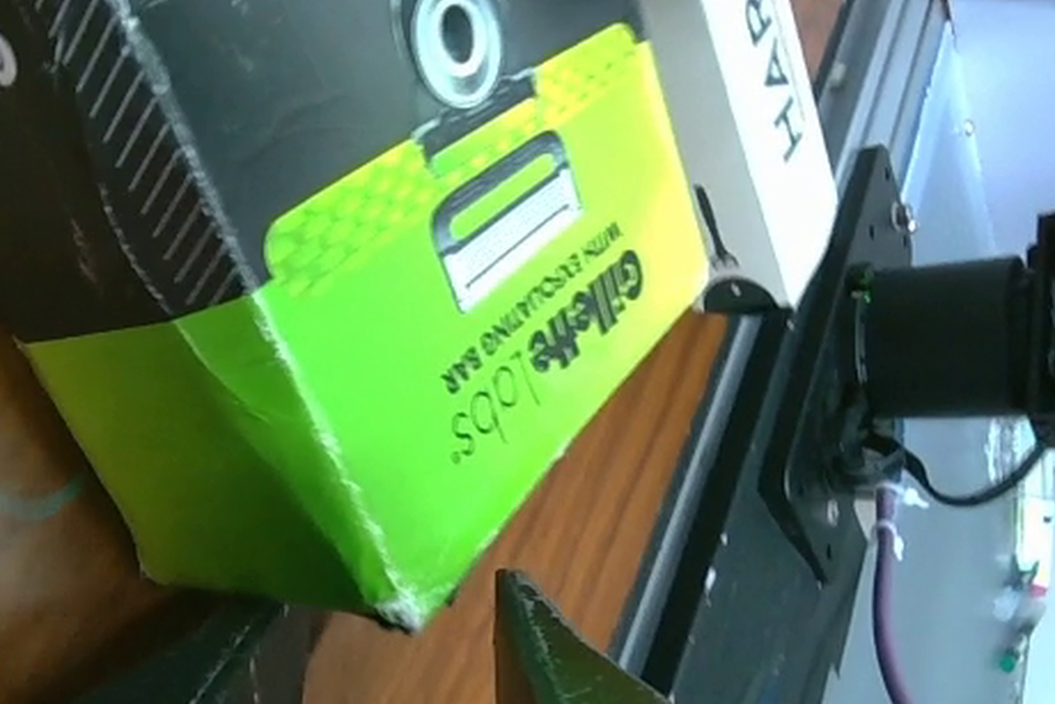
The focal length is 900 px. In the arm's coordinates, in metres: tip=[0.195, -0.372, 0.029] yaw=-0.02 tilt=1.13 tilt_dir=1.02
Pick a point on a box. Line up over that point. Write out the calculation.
Box: at (308, 182)
Spot straight below the gripper: (316, 579)
Offset right in the picture ≈ -0.046 m
Offset up in the picture ≈ 0.048 m
Picture right, in the arm's axes = (cos(yaw), sin(yaw)) = (cos(-0.02), sin(-0.02)) = (1.000, -0.020)
Picture up, in the arm's axes = (-sin(yaw), cos(yaw)) = (0.020, 1.000)
Move = offset right × picture right + offset up × picture up = -0.046 × (1.000, -0.020) + 0.048 × (0.020, 1.000) = (-0.045, 0.049) m
New position = tip + move = (0.195, -0.372) + (-0.045, 0.049) = (0.150, -0.323) m
Length of the move = √((-0.045)² + 0.049²) = 0.067 m
Lined up to begin with (within 0.02 m)? 0.067 ≥ 0.02, so no
